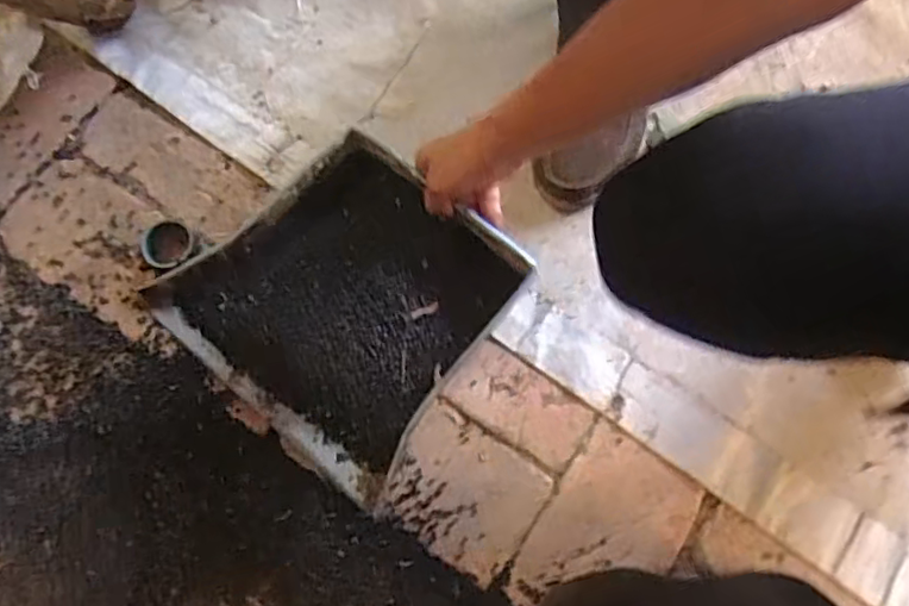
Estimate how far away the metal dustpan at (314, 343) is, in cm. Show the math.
Edges: (143, 288), (389, 474)
Actual span ≈ 25.6 cm
Span in pixels = √((389 - 143)² + (474 - 288)²) = 308 px
Focal length ≈ 720 px
Distance from the camera = focal length × actual span / span in pixels = 720 × 25.6 / 308 = 59.8 cm
